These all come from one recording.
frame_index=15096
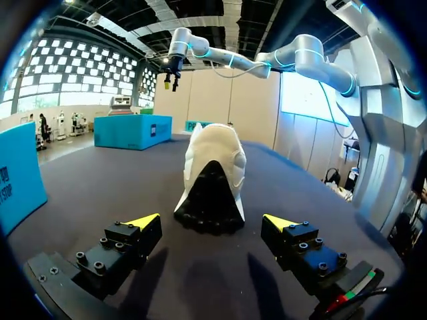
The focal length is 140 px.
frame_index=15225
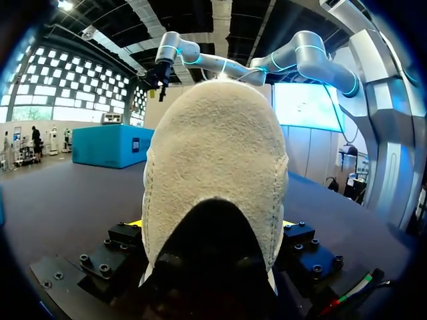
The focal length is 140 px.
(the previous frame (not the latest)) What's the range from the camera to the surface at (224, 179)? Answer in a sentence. The estimated depth of the surface at (224, 179) from the camera is 5.6 inches.
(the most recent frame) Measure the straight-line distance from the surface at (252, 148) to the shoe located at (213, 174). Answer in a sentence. The actual distance between the surface at (252, 148) and the shoe located at (213, 174) is close to 0.8 inches.
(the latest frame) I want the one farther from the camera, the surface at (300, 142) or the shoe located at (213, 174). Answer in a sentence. Given the surface at (300, 142) and the shoe located at (213, 174), the farther one from the lens is the surface at (300, 142).
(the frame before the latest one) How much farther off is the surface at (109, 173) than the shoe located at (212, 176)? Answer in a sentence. The extra depth of the surface at (109, 173) over the shoe located at (212, 176) is 5.0 inches.
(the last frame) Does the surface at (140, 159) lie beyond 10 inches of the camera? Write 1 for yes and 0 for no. 1
